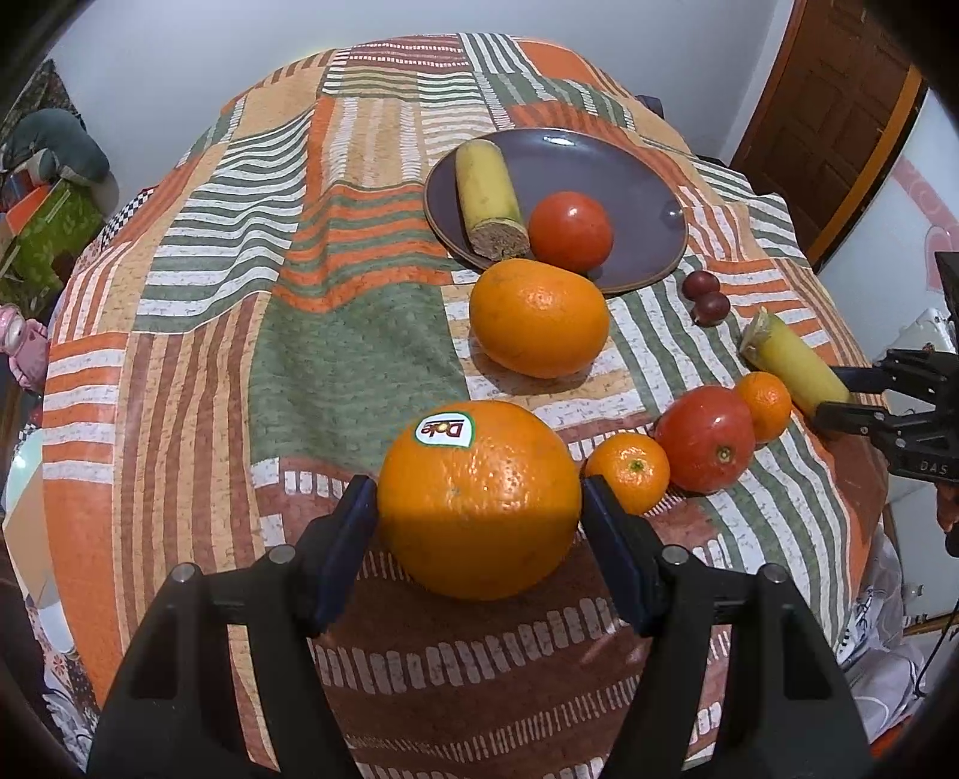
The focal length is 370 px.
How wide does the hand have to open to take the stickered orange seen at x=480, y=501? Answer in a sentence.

The real-world width of the stickered orange seen at x=480, y=501 is close to 61 mm.

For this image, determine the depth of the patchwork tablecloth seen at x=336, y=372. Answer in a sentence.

Seen from the camera, the patchwork tablecloth seen at x=336, y=372 lies at a depth of 172 mm.

